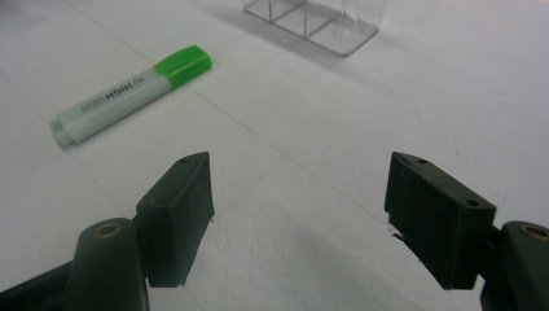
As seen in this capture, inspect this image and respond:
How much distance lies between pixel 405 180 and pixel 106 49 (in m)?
0.279

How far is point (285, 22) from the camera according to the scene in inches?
10.55

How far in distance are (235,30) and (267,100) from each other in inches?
3.95

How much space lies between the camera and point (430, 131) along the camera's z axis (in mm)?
190

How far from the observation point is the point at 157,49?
0.832 ft

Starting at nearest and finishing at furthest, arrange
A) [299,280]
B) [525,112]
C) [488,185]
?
[299,280] < [488,185] < [525,112]

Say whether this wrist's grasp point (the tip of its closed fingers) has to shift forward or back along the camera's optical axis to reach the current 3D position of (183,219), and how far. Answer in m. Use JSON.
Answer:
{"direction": "back", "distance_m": 0.040}

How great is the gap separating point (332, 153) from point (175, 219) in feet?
0.428

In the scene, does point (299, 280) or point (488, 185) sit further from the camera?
point (488, 185)

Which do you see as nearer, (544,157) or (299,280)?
(299,280)

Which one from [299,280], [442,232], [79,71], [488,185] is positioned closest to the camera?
[442,232]

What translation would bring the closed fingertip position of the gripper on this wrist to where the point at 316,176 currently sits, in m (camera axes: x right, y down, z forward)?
(0.017, 0.007, 0.060)

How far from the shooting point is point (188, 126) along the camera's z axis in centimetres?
19.8

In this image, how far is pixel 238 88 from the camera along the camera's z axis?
0.219 metres

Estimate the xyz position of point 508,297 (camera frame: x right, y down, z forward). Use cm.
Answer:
(5.0, 3.1, 6.0)

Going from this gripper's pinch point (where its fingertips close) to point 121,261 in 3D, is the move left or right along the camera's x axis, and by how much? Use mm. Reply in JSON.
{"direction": "left", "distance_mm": 39}

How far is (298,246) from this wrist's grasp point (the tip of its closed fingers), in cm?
5.5

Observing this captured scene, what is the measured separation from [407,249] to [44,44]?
0.347m

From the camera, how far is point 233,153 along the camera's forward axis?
0.184 m

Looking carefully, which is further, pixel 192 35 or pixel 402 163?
pixel 192 35

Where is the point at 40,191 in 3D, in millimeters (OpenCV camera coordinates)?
(-144, 22, 173)

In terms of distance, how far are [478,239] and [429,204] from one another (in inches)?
0.54

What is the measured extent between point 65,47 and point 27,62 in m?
0.033

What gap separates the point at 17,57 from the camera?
0.836 feet

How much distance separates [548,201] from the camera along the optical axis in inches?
6.28

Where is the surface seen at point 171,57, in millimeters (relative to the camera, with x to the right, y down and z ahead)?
(-80, -76, 220)

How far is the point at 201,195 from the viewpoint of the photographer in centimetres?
8.7
